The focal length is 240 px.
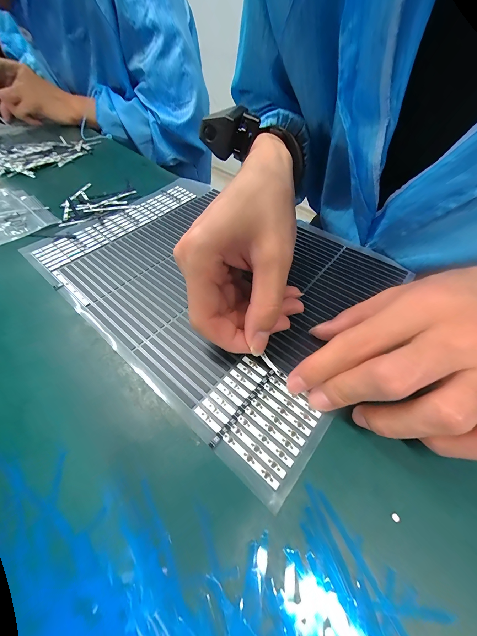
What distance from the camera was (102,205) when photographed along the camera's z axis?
11.40 inches

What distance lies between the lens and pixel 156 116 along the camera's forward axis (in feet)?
1.539

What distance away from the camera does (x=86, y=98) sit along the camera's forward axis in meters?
0.490

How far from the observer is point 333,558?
107mm

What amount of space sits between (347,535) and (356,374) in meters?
0.075

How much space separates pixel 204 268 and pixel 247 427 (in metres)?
0.096

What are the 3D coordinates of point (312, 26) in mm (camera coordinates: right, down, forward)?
(60, -236, 192)

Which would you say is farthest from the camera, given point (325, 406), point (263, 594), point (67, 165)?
point (67, 165)

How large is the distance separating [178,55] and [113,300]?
1.616 feet

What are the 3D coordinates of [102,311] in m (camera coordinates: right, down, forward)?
(-0.112, -0.005, 0.195)

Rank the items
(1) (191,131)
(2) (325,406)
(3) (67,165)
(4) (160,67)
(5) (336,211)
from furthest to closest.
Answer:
(1) (191,131) → (4) (160,67) → (3) (67,165) → (5) (336,211) → (2) (325,406)

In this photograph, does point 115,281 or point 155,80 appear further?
point 155,80

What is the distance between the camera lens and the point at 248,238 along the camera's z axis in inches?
5.57

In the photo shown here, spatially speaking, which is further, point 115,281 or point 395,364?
point 115,281

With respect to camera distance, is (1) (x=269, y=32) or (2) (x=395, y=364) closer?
(2) (x=395, y=364)

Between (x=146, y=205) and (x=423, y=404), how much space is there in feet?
1.048

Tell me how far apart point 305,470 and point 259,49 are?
355mm

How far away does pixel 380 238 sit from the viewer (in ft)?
0.758

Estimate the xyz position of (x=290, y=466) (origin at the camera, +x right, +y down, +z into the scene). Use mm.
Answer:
(28, 79, 127)

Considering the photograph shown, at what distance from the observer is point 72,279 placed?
215mm

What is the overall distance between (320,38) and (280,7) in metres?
0.038

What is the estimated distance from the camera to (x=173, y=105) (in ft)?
1.513

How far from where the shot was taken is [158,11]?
373mm
